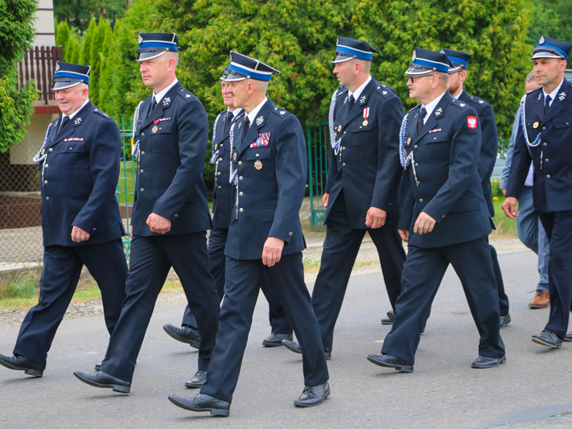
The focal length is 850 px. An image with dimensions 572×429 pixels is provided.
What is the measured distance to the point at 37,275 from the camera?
10427mm

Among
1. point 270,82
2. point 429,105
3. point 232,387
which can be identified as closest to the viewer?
point 232,387

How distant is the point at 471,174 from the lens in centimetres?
533

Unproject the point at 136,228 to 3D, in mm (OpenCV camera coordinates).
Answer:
(-930, 85, 5234)

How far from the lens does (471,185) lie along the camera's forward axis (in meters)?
5.50

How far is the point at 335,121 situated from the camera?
614cm

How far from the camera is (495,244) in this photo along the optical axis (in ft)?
39.6

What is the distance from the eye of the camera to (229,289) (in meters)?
4.72

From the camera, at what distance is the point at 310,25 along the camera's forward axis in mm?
13457

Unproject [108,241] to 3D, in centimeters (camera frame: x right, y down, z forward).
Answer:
(-117, 18, 553)

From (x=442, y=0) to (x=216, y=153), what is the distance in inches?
343

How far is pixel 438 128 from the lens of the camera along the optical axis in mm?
5450

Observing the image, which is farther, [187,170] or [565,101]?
[565,101]

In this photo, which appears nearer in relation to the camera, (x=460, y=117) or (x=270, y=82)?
(x=460, y=117)

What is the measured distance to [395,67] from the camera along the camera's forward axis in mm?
13389

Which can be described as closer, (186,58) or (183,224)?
(183,224)

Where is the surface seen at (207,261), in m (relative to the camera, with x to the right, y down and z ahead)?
(-0.49, 0.30, 5.34)

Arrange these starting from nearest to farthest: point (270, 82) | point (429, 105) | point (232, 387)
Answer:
point (232, 387) → point (429, 105) → point (270, 82)

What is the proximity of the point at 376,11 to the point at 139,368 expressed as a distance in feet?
30.1

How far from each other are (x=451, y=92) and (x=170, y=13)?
9.41m

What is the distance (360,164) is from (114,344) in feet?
6.95

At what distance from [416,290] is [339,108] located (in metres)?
1.50

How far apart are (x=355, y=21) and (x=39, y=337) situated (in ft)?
30.8
